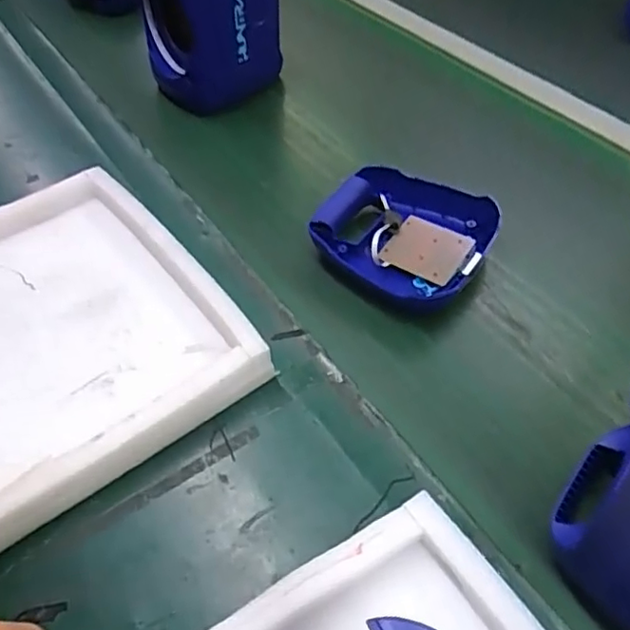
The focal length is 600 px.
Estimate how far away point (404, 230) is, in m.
0.620
